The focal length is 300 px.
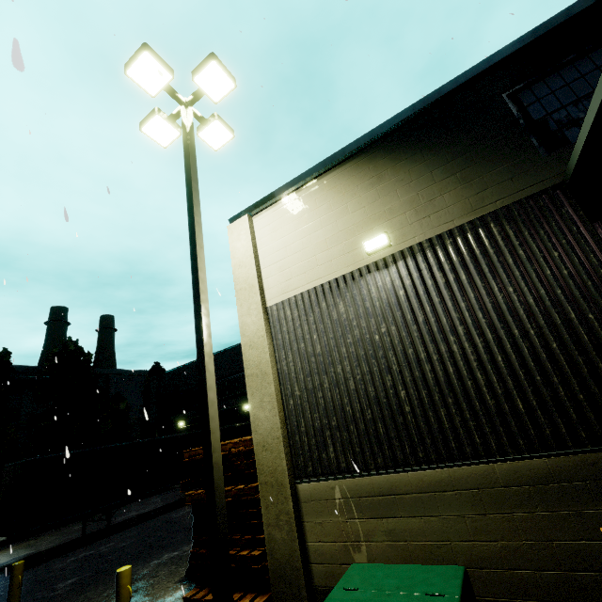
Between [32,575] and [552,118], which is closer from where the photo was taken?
[552,118]

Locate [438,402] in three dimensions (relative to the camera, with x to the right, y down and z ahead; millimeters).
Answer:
(2107, 1546, 4602)

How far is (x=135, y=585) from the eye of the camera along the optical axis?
24.3 ft

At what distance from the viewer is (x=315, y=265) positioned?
634 centimetres

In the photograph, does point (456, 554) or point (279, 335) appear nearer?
point (456, 554)

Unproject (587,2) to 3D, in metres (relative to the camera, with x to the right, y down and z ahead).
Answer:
(4.45, -4.64, 4.68)

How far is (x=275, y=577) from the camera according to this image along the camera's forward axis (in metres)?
5.09

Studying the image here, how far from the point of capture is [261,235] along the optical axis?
7.35 metres

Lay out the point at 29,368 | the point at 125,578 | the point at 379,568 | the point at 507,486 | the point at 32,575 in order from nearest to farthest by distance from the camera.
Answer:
the point at 379,568 → the point at 507,486 → the point at 125,578 → the point at 32,575 → the point at 29,368

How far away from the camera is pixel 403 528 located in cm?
447

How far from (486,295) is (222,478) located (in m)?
4.65

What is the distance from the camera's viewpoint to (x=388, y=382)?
5.04m

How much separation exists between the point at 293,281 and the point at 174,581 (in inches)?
303

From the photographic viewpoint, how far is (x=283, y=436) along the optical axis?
5664mm

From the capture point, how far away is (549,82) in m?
4.96

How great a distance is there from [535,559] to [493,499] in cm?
69

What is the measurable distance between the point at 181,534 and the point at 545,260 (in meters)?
13.7

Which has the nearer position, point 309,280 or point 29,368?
point 309,280

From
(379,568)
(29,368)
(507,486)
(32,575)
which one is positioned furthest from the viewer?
(29,368)

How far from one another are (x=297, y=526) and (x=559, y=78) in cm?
860

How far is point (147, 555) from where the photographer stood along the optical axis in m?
9.45

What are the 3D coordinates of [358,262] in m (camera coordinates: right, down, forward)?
(1.12, -0.74, 5.84)

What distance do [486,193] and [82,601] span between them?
1233cm
